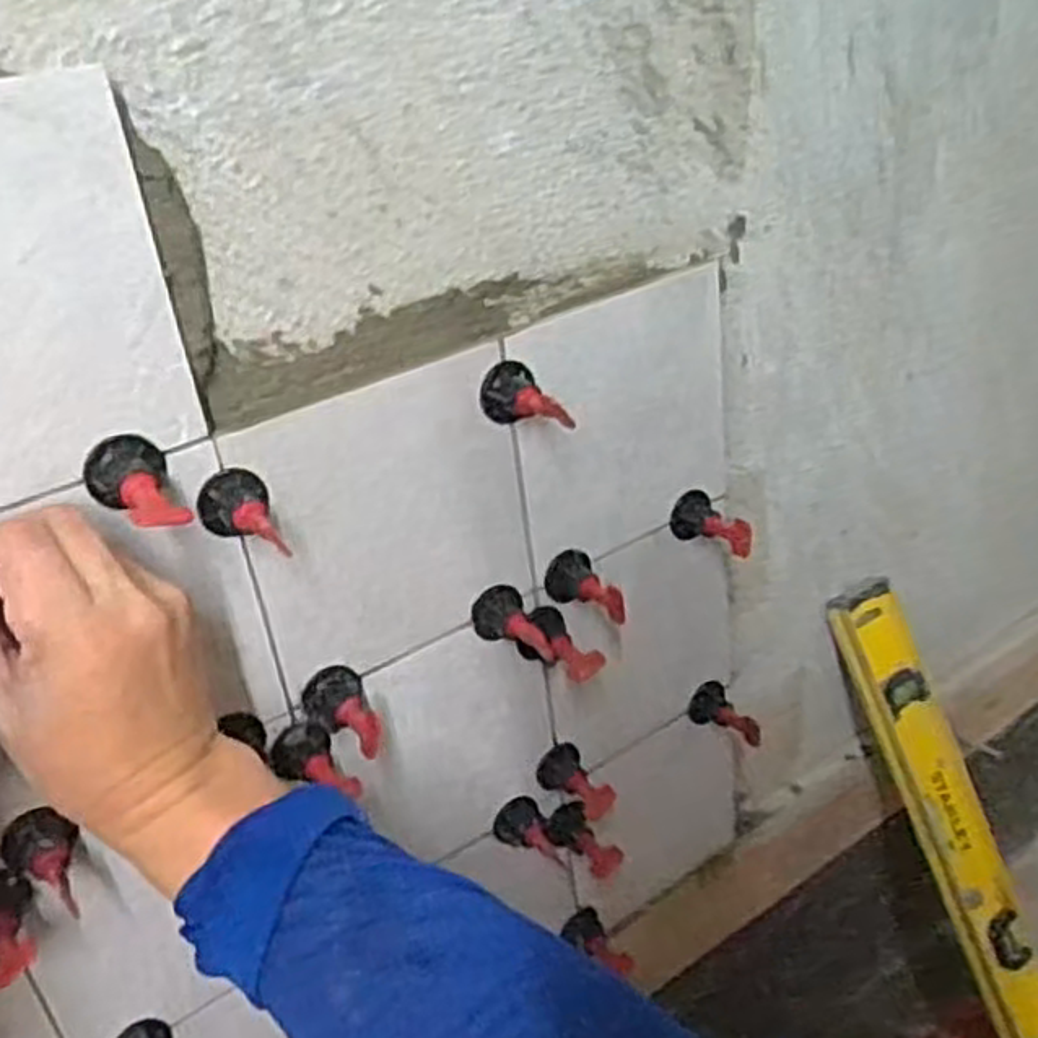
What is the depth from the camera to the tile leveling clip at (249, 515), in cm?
44.8
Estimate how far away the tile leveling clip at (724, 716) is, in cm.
71.3
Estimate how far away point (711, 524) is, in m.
0.62
